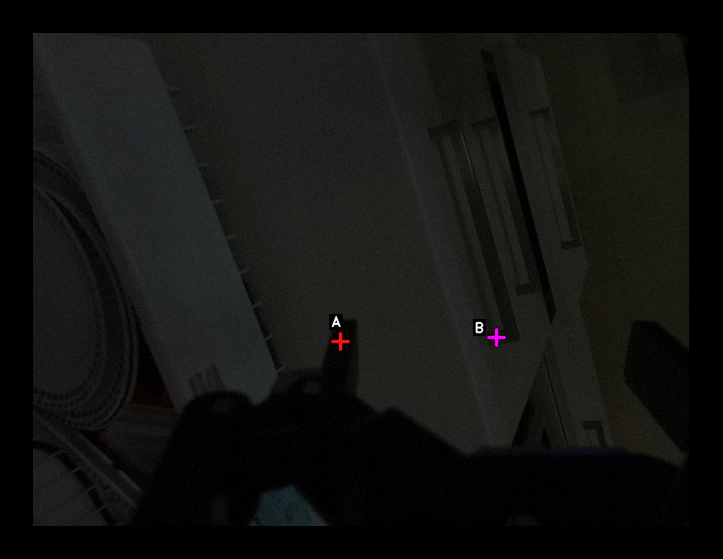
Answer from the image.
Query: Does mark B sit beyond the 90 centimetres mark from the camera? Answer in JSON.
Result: {"value": false}
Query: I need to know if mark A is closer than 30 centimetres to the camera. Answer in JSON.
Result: {"value": true}
